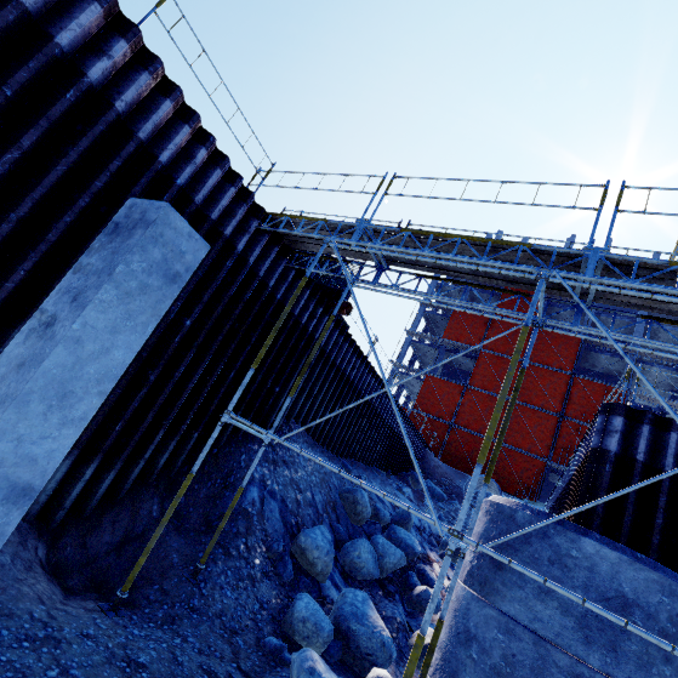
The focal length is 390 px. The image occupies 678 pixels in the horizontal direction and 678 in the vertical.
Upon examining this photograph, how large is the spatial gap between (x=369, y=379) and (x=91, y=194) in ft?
41.6

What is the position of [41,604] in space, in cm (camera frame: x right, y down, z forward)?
(-393, 349, 521)

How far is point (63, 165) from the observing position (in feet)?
18.1

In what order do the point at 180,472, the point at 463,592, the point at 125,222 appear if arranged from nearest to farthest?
the point at 125,222 < the point at 463,592 < the point at 180,472

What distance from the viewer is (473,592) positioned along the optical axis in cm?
671

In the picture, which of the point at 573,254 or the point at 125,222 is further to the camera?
the point at 573,254

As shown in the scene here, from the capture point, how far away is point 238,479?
32.1 feet

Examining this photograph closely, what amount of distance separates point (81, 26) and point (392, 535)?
15472 mm

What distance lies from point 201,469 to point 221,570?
2467mm

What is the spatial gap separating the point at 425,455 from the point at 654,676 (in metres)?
22.3

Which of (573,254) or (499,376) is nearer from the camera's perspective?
(573,254)

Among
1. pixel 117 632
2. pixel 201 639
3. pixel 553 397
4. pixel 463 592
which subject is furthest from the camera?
pixel 553 397

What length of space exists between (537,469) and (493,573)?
2997cm

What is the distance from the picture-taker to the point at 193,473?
21.1 feet

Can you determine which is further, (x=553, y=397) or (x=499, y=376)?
(x=499, y=376)

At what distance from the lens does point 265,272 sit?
9901 mm

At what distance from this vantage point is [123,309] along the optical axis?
3.19 meters

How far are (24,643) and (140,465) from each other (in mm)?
3897

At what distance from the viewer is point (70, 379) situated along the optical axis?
9.83ft

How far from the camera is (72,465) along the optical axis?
7.08 meters

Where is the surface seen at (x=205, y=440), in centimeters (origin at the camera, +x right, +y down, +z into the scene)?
(-329, 247, 960)

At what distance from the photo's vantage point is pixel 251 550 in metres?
8.57

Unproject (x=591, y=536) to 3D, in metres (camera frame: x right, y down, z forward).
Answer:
(3.79, 2.95, 6.12)
